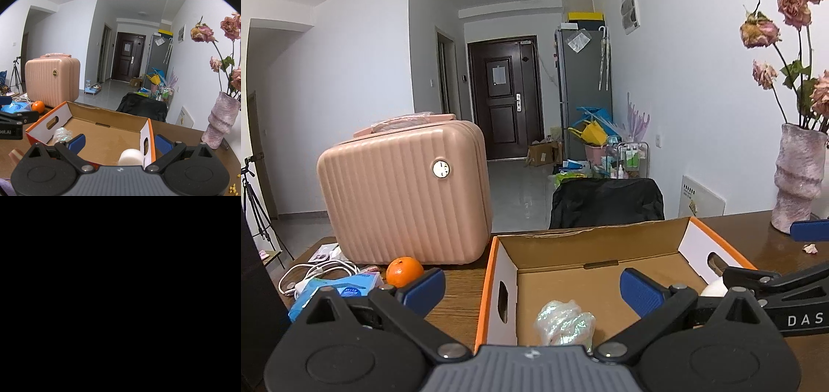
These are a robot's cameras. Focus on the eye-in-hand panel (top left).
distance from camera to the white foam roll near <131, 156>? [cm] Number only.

22.7

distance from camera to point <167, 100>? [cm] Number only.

181.1

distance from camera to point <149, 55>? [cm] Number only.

250.1

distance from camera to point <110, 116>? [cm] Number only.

40.0

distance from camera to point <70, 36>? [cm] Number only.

219.7

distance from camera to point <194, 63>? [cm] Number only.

106.4

